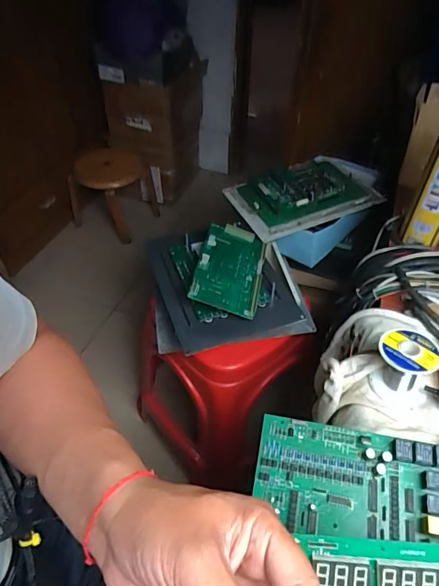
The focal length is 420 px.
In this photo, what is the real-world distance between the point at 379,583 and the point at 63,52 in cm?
158.8

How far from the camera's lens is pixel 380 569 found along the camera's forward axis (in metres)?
0.293

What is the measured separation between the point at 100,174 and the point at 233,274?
3.162 ft

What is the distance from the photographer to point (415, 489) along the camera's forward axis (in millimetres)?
392

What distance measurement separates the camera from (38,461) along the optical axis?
311 mm

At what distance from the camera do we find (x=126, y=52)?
1391 mm

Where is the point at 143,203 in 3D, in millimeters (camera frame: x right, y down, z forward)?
(-330, -391, 1811)

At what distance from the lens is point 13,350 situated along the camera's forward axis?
342mm

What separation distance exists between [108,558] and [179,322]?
20.09 inches

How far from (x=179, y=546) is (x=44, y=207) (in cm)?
145.2

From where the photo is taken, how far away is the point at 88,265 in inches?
65.21

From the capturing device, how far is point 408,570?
290 millimetres

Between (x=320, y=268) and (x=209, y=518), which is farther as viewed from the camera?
(x=320, y=268)

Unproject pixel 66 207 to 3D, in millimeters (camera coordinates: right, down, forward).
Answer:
(-607, -340, 1660)

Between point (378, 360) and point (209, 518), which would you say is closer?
point (209, 518)

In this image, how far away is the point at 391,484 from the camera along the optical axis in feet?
1.312

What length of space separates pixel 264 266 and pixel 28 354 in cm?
53.9

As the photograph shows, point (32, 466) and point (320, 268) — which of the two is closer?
point (32, 466)

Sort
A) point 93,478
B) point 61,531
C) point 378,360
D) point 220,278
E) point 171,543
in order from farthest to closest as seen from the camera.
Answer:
point 220,278, point 378,360, point 61,531, point 93,478, point 171,543

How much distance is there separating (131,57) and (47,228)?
695 mm

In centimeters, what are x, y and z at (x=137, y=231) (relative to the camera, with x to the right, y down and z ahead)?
(-33.9, -25.6, 172.0)

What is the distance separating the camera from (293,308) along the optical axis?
30.08 inches

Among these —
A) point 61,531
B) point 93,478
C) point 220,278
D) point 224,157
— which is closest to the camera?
point 93,478
